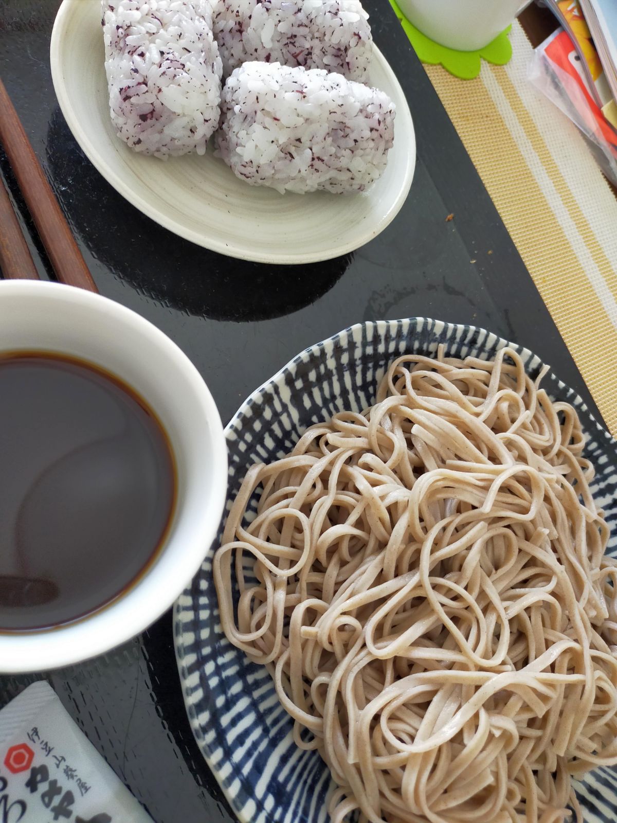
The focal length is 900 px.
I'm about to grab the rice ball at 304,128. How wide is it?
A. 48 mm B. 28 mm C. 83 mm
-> A
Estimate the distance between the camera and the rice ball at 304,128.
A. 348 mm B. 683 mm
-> A
